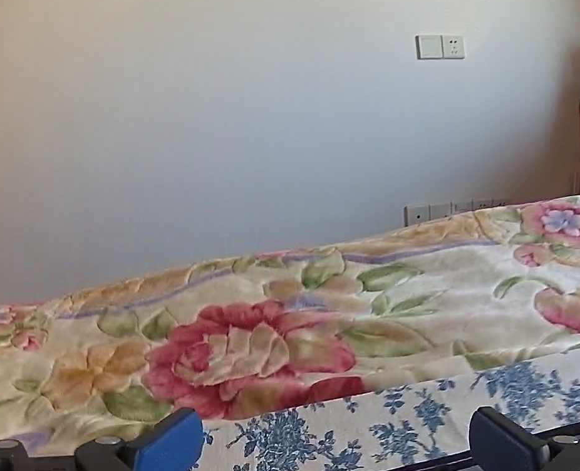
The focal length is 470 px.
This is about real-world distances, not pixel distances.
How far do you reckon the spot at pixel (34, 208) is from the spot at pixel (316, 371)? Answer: Straight line: 1.39 metres.
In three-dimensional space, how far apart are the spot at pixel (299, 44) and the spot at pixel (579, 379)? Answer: Close to 1.33 metres.
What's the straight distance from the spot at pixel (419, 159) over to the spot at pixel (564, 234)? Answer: That's roughly 0.85 metres.
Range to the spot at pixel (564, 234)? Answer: 0.75 metres or so.
